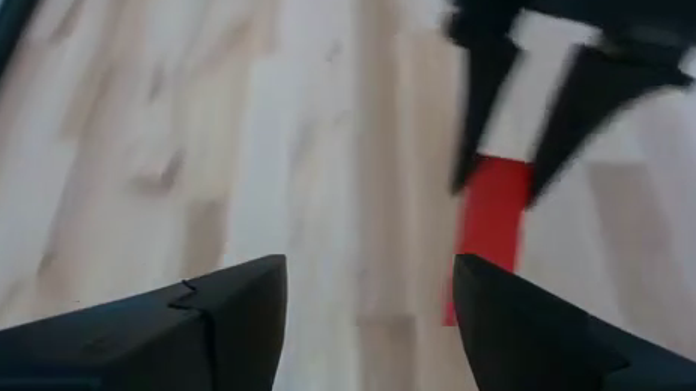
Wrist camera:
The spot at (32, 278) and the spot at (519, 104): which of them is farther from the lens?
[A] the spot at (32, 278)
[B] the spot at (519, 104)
B
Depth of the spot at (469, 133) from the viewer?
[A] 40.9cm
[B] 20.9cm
B
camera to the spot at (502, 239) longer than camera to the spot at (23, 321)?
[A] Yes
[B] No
B
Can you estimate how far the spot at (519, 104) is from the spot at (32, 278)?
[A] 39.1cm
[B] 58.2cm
A
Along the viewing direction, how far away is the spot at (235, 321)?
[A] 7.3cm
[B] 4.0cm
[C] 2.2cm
A
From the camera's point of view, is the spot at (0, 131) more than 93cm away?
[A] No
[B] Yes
A
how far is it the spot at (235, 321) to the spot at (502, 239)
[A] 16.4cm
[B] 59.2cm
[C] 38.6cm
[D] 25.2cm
A
